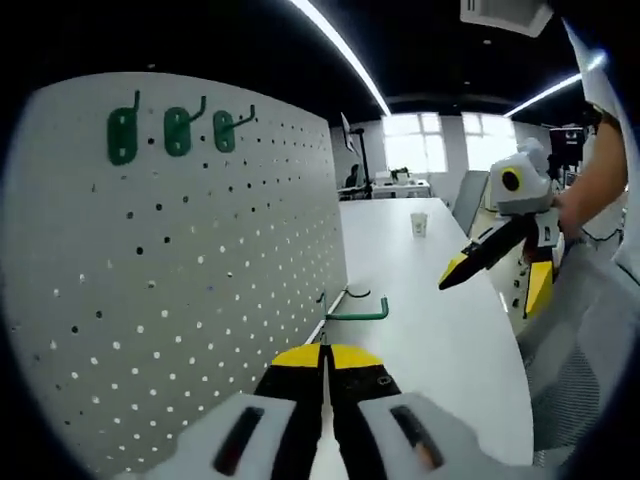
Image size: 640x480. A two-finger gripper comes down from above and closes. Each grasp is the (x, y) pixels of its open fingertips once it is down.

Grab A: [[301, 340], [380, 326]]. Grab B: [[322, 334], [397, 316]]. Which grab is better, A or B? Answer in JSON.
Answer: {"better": "B", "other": "finger_hits_object"}

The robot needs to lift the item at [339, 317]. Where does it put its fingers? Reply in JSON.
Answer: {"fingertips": [[350, 346], [354, 325]]}

